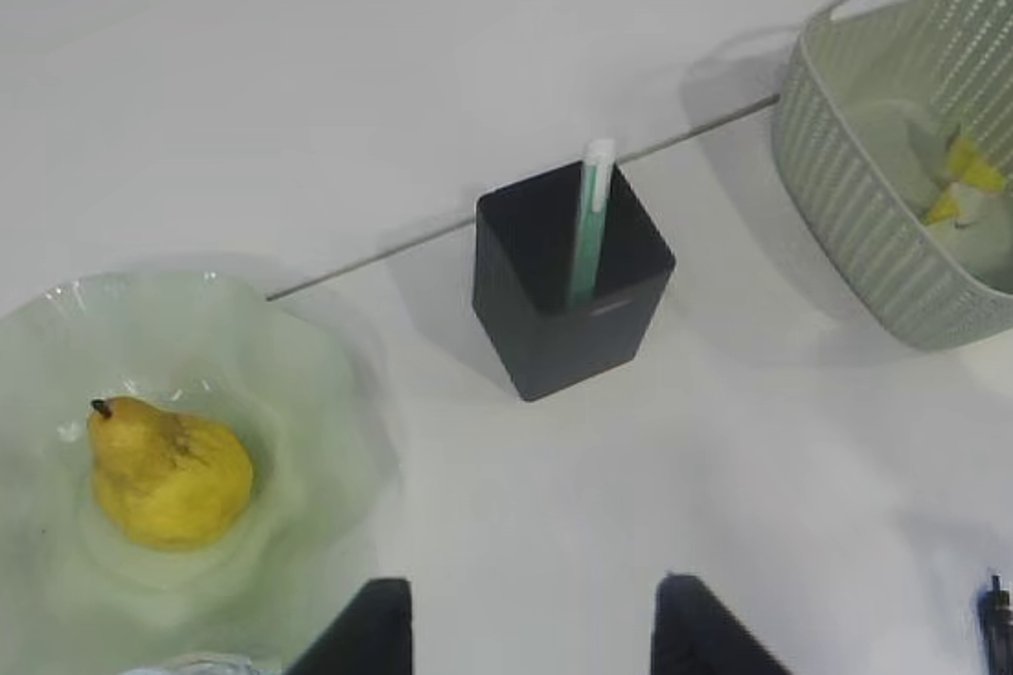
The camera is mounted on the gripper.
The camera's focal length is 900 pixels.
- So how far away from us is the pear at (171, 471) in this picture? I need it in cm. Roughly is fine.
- about 41cm
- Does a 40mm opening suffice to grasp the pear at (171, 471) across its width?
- no
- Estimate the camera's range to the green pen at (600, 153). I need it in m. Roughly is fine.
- about 0.44m
